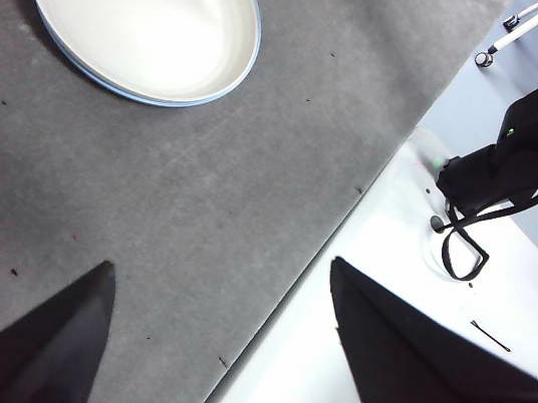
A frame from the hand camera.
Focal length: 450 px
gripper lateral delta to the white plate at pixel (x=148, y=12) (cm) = left by 7
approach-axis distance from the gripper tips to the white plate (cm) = 34
